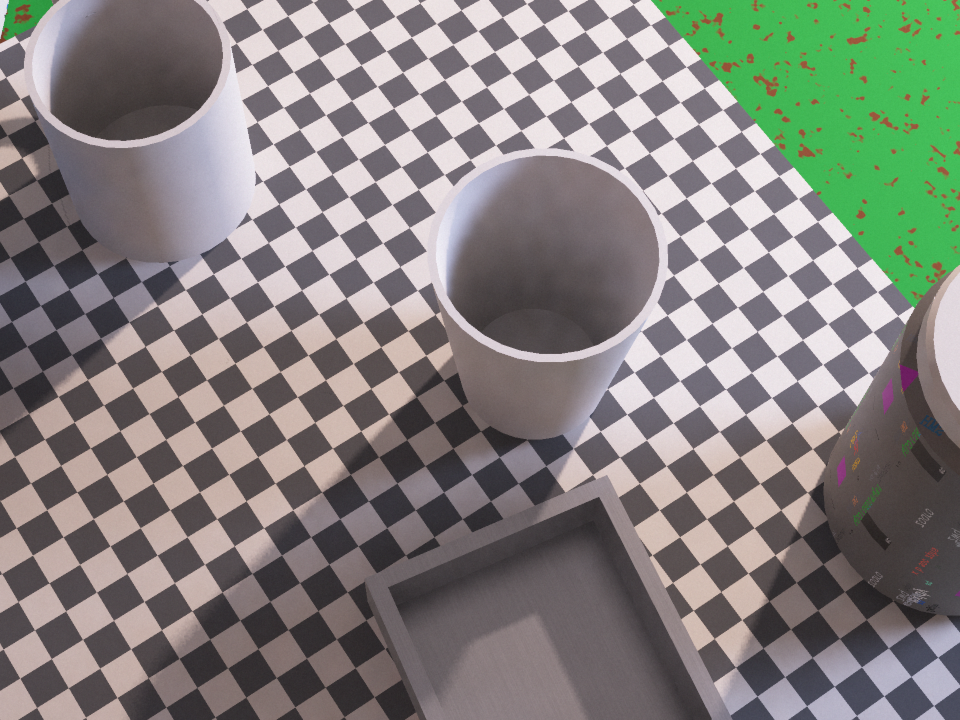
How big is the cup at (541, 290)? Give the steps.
True size ≈ 8.0 cm
Edges: (431, 226), (632, 343)
Apparent size = √((632 − 431)² + (343 − 226)²) = 233 px
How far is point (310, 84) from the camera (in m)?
0.731
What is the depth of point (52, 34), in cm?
64.1
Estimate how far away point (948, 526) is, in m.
0.561
